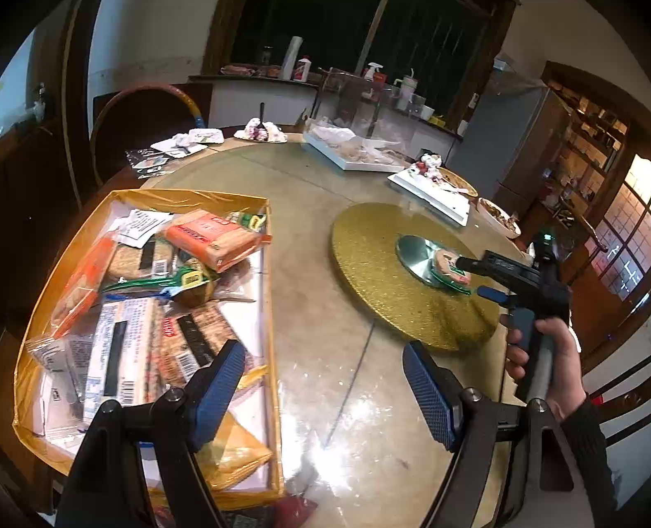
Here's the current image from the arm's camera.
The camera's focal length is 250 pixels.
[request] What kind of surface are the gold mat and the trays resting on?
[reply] A large, shiny round table
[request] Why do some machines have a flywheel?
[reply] A flywheel stores spinning energy and helps keep the machine's speed steady.
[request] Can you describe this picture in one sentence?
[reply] A hand holds a black gripper tool over a large round table with a yellow-rimmed tray of packaged snacks, a gold round mat and some white trays at the back.
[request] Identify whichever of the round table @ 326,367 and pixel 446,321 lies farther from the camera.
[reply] Pixel 446,321
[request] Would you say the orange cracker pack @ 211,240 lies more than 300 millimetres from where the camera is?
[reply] No
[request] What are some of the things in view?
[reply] Packaged snacks, trays, a gold round mat, a table, bottles, a hand and a gripper
